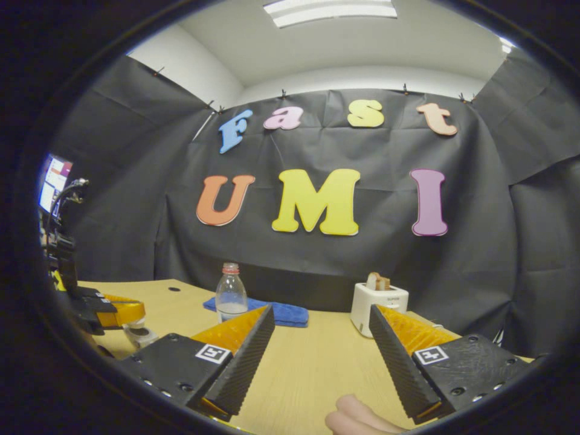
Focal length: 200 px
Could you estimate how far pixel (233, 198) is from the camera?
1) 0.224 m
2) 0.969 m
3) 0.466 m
2

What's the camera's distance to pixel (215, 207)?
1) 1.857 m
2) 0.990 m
2

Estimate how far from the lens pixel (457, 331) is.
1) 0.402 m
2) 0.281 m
1

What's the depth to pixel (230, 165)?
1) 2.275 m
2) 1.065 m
2

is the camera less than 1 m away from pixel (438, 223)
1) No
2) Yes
2

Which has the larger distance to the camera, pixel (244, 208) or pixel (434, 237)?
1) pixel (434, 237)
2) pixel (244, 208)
2

